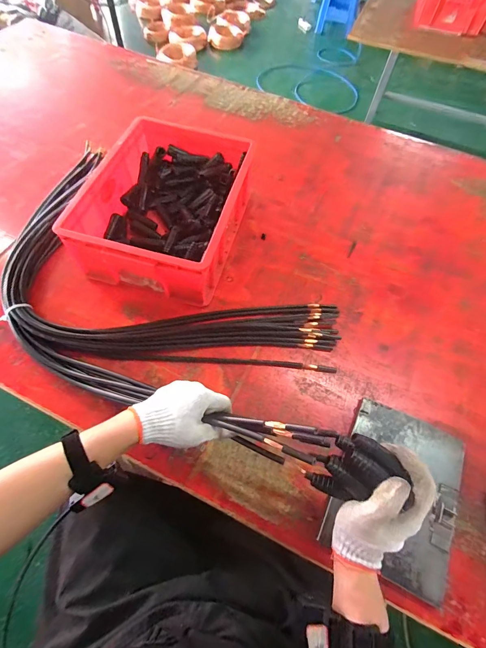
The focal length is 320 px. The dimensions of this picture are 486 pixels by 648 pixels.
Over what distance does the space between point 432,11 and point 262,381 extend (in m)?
1.835

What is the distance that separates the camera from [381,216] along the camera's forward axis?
84.3 centimetres

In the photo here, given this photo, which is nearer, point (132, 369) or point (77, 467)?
point (77, 467)

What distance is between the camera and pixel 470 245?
816 mm

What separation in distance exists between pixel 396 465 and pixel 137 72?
4.585 feet

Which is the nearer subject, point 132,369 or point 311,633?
point 311,633

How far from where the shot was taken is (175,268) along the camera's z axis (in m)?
0.589

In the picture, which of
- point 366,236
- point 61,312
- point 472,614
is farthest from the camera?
point 366,236

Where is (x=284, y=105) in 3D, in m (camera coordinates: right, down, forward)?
(0.140, -0.743, 1.079)

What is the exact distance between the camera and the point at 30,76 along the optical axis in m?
1.062

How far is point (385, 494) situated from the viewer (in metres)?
0.345

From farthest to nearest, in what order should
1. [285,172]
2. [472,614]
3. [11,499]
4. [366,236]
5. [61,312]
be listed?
[285,172]
[366,236]
[61,312]
[472,614]
[11,499]

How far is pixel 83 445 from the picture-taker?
38.2 cm

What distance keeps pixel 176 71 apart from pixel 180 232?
0.825 m

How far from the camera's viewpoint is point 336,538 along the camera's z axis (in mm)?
390

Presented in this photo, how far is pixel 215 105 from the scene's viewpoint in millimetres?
1049

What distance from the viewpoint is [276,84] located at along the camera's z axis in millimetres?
2346

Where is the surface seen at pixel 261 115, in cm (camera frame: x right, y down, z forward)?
(6.2, -68.5, 104.4)

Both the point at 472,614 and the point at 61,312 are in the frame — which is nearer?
the point at 472,614

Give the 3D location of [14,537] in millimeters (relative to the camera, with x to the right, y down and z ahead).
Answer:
(-254, 238, 354)

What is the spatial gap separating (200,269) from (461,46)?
1.727 metres

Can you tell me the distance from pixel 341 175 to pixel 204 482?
0.860 meters

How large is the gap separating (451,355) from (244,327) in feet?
1.455
